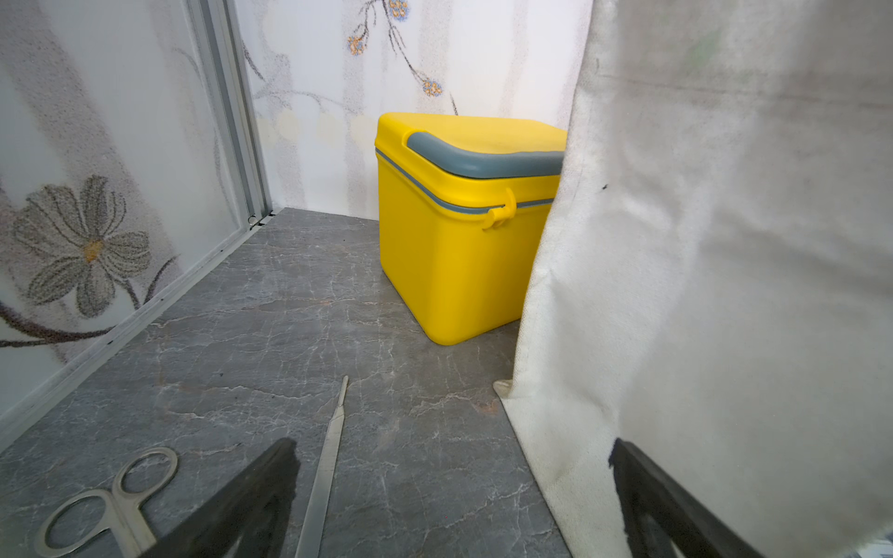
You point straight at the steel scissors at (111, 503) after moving 172 mm to the left and 78 mm down.
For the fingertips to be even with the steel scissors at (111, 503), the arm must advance 29 mm.
